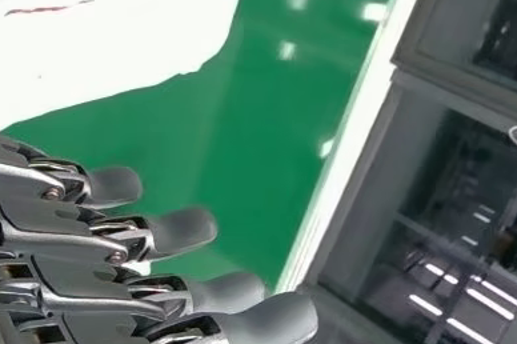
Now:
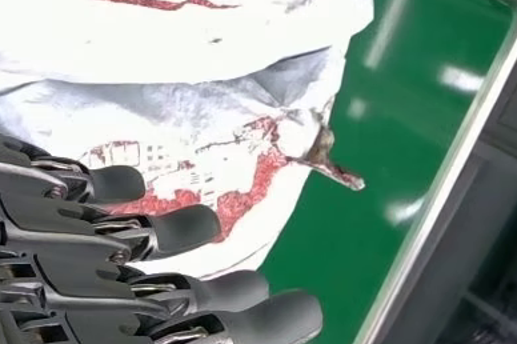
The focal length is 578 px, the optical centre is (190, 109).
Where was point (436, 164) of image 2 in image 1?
[347, 92]
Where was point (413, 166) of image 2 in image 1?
[328, 93]
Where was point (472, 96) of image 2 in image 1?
[378, 22]
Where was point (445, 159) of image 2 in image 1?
[355, 86]
